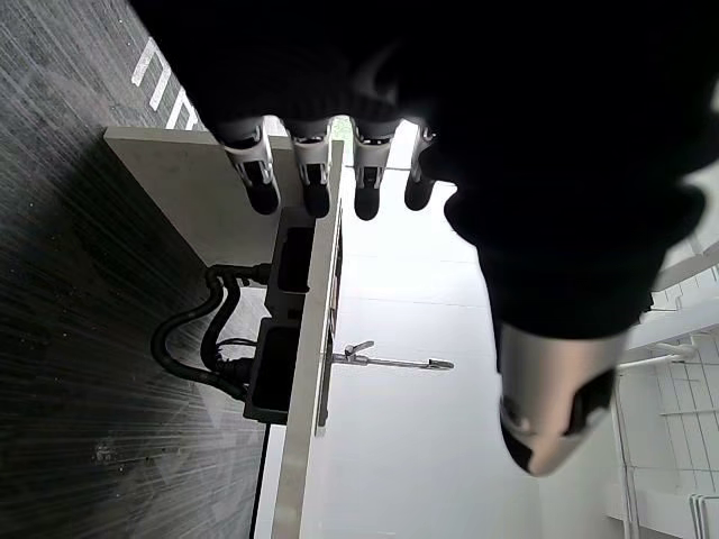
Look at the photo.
- How far away from the viewer does the surface at x=46, y=229 sit (millimetres)? Leave out the unit.
= 826
- Could you estimate how far the surface at x=590, y=330 is from the camera (millimetres)? Leave out the unit.
= 121
- does the surface at x=100, y=98 sit closer to the lens than the surface at x=342, y=111 does
= No.
- closer one? the surface at x=169, y=109 / the surface at x=282, y=222
= surface at x=282, y=222
- is the surface at x=136, y=96 further away than 700 mm from cam
= Yes.
- Distance of the surface at x=136, y=96 relative to the surface at x=342, y=111 (millimetres)? Leave out the unit.
= 1325
